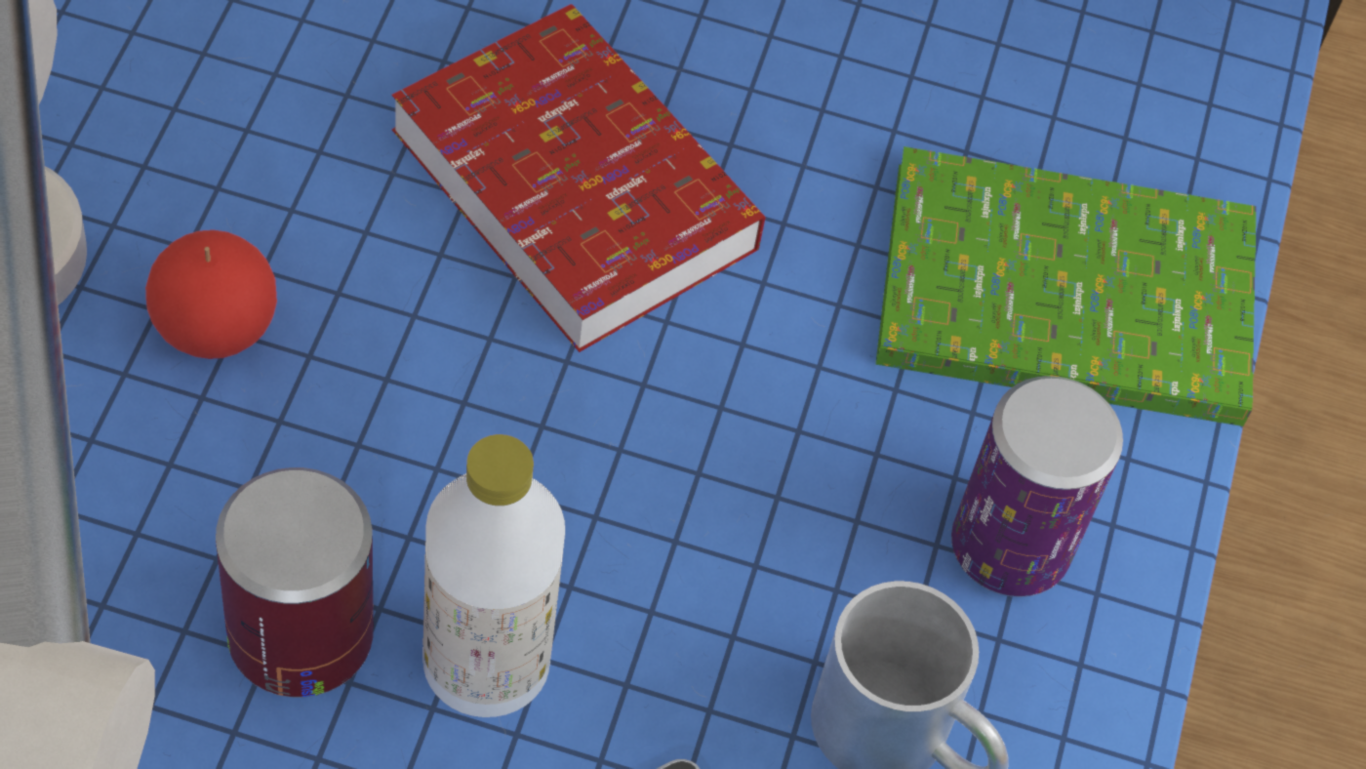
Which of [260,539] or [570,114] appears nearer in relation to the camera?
[260,539]

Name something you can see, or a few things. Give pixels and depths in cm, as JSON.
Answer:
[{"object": "book", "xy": [1070, 285], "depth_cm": 146.6}, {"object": "bottle", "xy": [492, 582], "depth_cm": 119.1}]

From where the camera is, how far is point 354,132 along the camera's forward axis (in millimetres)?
1500

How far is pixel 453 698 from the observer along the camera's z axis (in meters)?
1.298

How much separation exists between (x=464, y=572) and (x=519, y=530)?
0.034 metres

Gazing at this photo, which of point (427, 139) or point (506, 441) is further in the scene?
point (427, 139)

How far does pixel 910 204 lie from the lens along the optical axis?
1487 millimetres

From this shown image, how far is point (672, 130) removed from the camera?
58.30 inches

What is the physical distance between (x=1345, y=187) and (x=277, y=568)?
144.4cm

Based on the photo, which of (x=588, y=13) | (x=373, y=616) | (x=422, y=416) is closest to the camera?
(x=373, y=616)

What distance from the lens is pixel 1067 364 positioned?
143.7 centimetres

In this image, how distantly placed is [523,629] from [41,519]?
11.20 inches

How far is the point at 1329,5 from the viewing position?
1.653 meters

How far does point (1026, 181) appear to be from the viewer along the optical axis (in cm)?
150.4

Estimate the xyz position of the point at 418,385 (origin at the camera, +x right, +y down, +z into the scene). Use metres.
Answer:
(-0.145, 0.001, 1.410)

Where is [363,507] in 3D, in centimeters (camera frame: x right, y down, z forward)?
(-15.4, 5.9, 124.3)

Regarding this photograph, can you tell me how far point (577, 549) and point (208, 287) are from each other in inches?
9.37

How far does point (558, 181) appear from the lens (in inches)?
57.23
